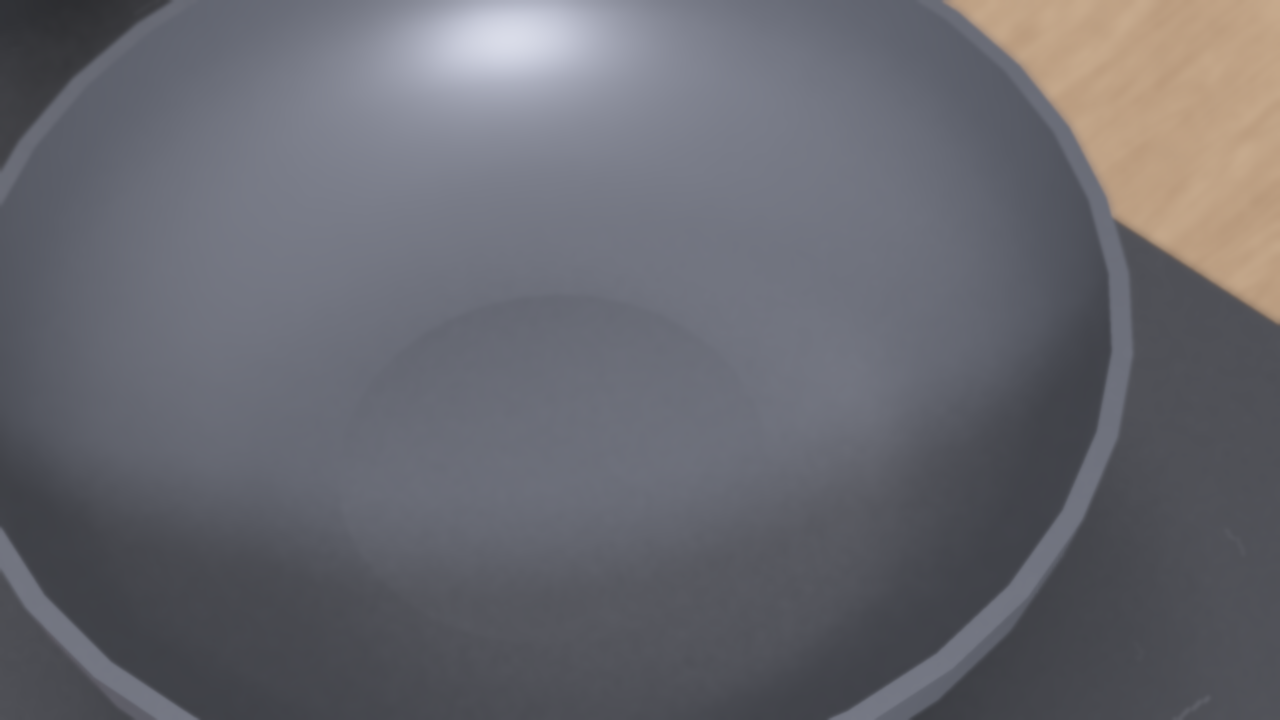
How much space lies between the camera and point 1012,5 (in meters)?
1.659

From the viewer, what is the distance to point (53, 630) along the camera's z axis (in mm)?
318

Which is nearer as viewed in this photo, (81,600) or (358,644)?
(81,600)

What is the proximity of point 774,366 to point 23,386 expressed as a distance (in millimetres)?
123

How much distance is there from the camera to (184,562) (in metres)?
0.368

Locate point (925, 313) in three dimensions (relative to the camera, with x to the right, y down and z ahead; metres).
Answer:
(0.047, -0.008, 0.392)

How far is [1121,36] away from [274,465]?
4.368 ft

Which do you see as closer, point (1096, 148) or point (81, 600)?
point (81, 600)

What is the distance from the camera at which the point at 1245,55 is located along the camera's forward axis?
1.624 m

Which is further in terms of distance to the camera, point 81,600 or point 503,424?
point 503,424

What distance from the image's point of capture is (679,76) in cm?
41.8

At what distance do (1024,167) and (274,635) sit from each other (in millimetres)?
140

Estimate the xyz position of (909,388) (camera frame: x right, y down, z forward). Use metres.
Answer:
(0.044, 0.005, 0.388)

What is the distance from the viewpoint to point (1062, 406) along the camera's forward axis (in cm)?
35.9

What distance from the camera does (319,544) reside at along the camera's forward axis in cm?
37.9

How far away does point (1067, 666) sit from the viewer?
368mm

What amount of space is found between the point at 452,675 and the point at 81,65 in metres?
0.160

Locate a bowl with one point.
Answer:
(549,358)
